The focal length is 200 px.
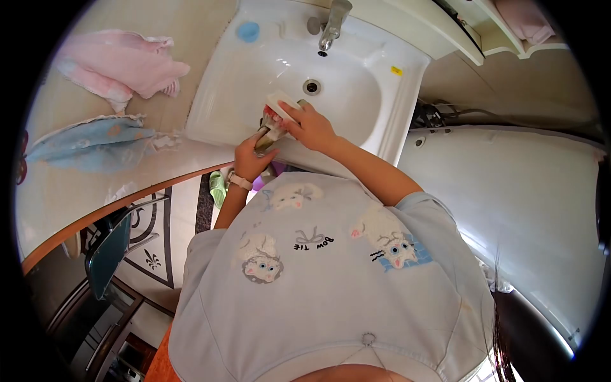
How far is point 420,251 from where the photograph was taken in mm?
194

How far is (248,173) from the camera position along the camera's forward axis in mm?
386

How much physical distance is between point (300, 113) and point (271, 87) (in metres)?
0.260

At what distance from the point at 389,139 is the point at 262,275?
493 millimetres

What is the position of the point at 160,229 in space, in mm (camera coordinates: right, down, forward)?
(-1394, 236, 1340)

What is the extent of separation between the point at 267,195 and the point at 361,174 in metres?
0.177

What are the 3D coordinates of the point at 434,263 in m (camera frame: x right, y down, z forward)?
(0.129, 0.064, 0.174)

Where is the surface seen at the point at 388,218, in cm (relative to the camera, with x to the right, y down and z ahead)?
(8.9, 1.8, 22.3)

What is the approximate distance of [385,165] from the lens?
0.334m

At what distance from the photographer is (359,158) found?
342 mm

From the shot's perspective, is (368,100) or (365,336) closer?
(365,336)

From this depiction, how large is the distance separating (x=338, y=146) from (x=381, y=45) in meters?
0.409

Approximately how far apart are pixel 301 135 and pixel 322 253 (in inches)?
9.18

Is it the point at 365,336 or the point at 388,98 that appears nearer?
the point at 365,336

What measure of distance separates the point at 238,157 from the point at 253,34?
384mm

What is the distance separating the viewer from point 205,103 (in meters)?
0.434

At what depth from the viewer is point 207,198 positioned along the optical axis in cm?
127.5

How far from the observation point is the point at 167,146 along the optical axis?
1.152 ft

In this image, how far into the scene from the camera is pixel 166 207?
127.7 cm

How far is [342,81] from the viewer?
52.1 cm
